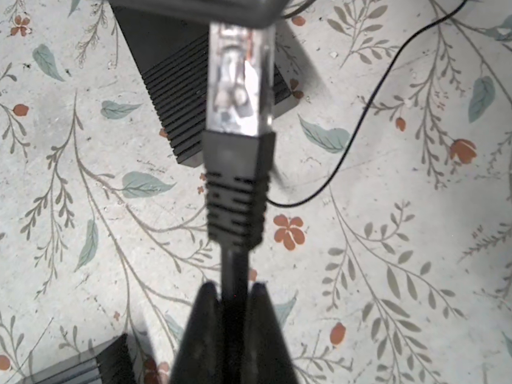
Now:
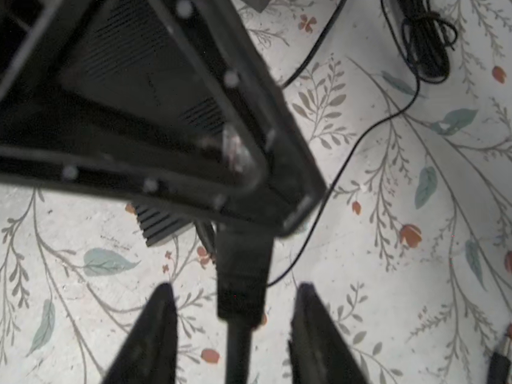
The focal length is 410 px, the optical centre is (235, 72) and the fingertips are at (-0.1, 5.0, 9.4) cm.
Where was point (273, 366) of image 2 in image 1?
[311, 284]
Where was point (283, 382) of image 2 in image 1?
[322, 301]
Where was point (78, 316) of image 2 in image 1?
[119, 235]
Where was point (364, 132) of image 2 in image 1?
[406, 42]
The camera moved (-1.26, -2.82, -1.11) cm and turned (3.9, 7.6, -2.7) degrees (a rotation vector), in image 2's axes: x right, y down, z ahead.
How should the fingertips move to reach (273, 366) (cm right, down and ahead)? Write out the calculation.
In image 1: (311, 284)
Lens distortion: small, but non-square pixels can throw off triangulation
Estimated depth ≈ 21.0 cm
Right of the camera ≈ 2.0 cm
Down from the camera ≈ 14.2 cm
Offset = (right, down, depth) - fingertips = (2.0, 14.2, 21.0) - (-0.1, 5.0, 9.4) = (2.1, 9.2, 11.6) cm
Between the fingers? no
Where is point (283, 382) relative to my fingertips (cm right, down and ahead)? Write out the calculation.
In image 1: (322, 301)
Lens distortion: small, but non-square pixels can throw off triangulation
Estimated depth ≈ 20.7 cm
Right of the camera ≈ 2.5 cm
Down from the camera ≈ 14.7 cm
Offset = (right, down, depth) - fingertips = (2.5, 14.7, 20.7) - (-0.1, 5.0, 9.4) = (2.6, 9.7, 11.3) cm
Between the fingers? no
